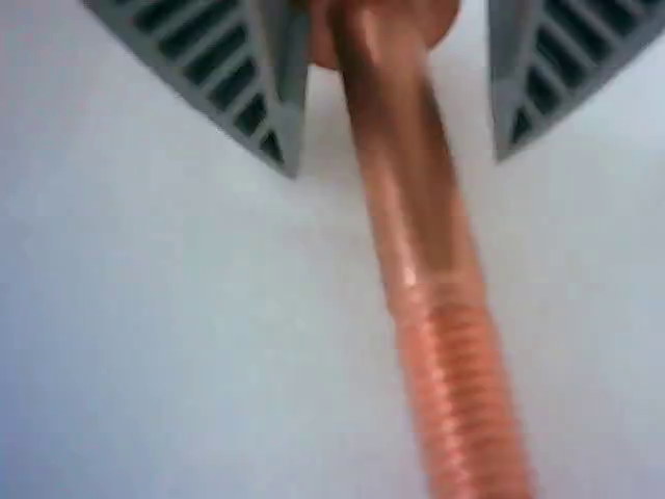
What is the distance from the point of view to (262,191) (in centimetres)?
10.9

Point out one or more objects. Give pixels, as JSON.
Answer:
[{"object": "copper bolt", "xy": [400, 208]}]

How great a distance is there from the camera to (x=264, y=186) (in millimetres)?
109
